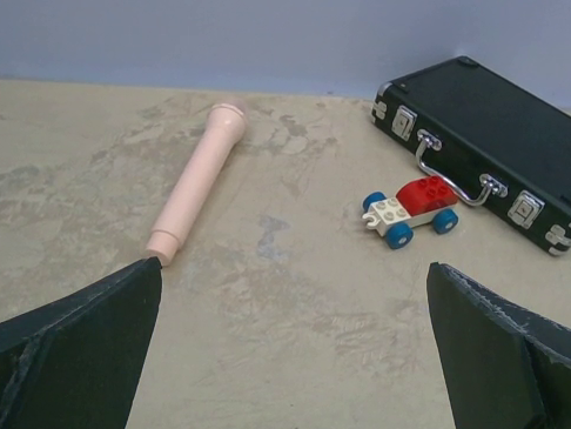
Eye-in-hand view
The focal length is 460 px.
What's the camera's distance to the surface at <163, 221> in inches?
16.7 inches
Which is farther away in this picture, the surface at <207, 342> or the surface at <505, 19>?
the surface at <505, 19>
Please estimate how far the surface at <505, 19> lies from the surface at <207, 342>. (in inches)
24.1 inches
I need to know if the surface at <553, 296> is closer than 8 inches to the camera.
no
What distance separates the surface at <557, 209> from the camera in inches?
18.2 inches
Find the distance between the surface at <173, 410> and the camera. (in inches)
13.4 inches
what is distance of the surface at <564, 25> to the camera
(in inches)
25.9 inches
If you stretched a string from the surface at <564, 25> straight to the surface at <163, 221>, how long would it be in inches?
25.9 inches
